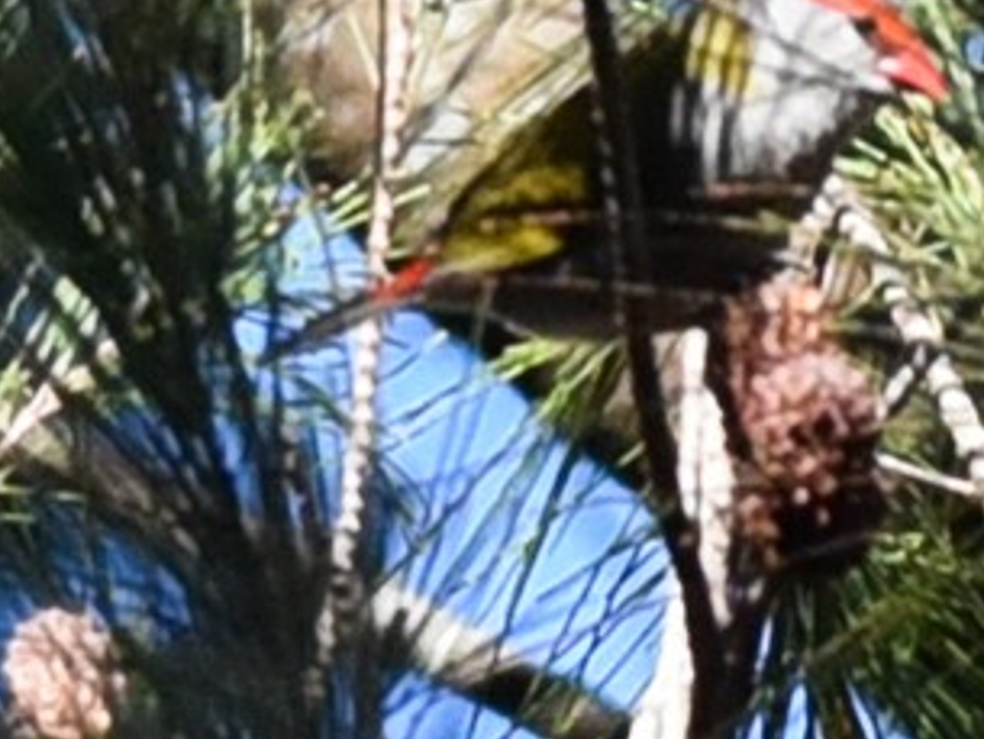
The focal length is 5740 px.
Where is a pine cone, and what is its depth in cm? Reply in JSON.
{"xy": [801, 434], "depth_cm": 83.7}
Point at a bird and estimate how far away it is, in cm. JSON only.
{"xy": [692, 159], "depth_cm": 94.7}
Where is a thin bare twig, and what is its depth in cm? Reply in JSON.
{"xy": [382, 237], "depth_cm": 83.0}
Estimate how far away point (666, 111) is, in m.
0.942
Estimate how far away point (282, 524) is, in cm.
75.5
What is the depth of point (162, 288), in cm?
75.7
